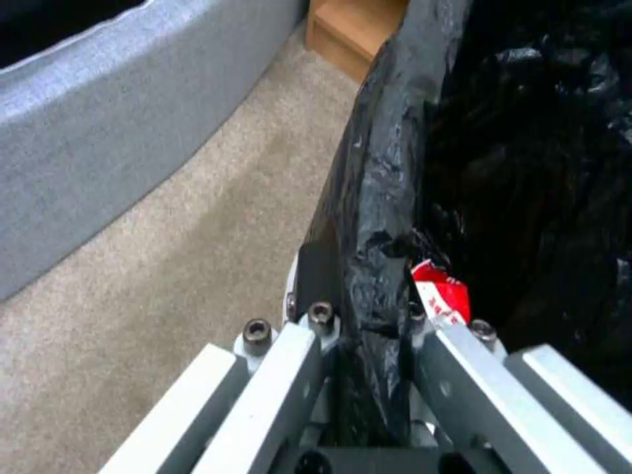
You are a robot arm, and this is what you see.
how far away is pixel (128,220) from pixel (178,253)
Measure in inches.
approx. 3.4 in
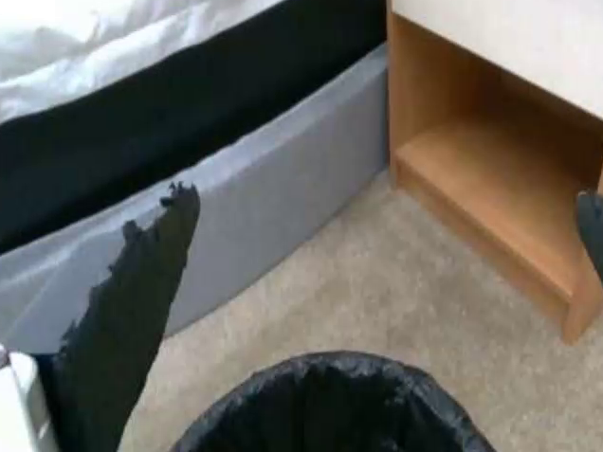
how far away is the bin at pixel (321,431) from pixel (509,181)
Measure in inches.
approx. 18.5 in
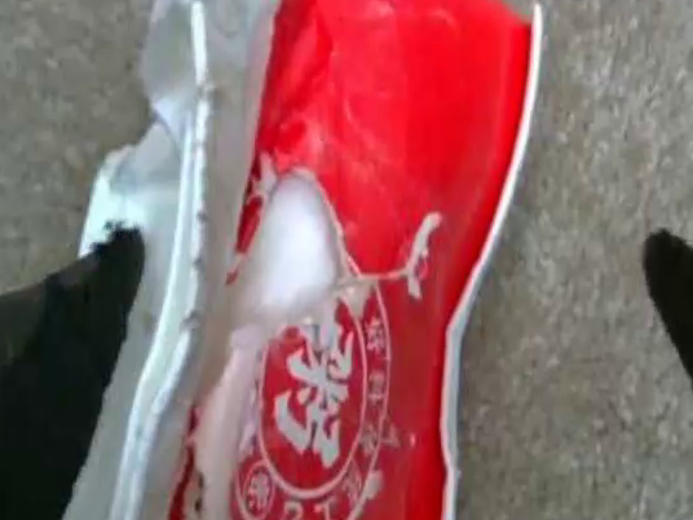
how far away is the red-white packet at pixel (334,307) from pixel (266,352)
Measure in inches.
approx. 0.5 in
